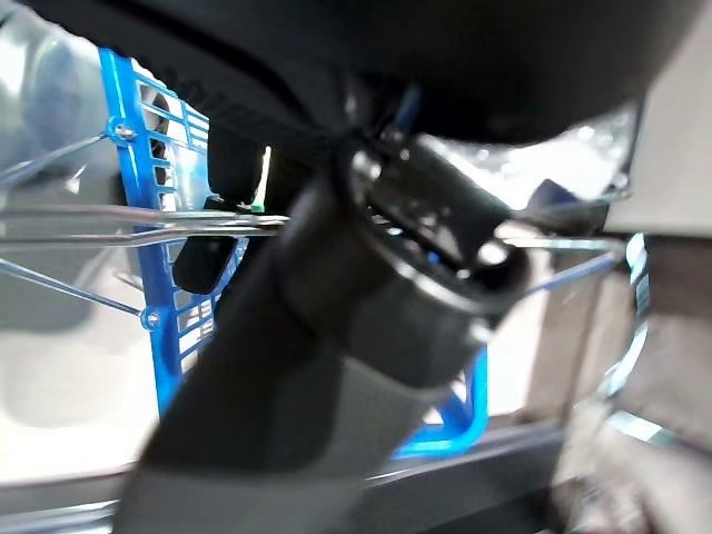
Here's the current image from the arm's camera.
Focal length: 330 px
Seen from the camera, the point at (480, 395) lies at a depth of 10.5 inches.
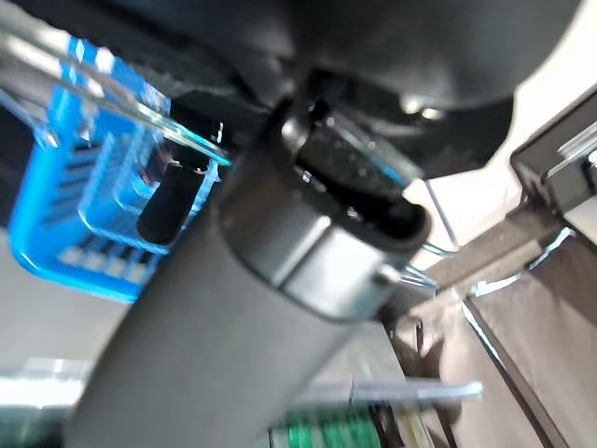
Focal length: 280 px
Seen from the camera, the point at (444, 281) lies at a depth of 46.9 inches.
